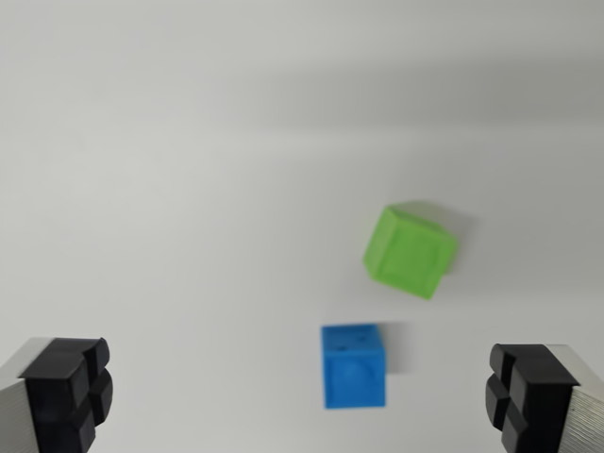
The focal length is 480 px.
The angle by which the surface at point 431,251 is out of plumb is 88°.
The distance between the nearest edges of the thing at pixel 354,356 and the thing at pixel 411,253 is 0.05 m.
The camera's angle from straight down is 12°.
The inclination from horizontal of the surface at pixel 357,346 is 86°.
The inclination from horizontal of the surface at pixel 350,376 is 1°.
